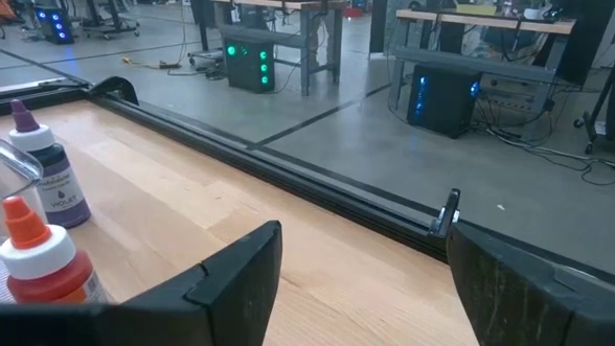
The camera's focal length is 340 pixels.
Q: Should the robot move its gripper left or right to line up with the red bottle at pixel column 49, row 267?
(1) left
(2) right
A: (1)
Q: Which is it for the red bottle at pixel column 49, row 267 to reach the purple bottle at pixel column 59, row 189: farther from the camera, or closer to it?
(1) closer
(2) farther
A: (2)
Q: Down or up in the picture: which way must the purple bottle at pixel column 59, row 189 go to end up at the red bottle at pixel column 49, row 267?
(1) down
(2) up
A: (1)
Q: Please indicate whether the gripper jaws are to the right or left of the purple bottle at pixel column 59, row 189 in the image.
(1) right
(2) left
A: (1)
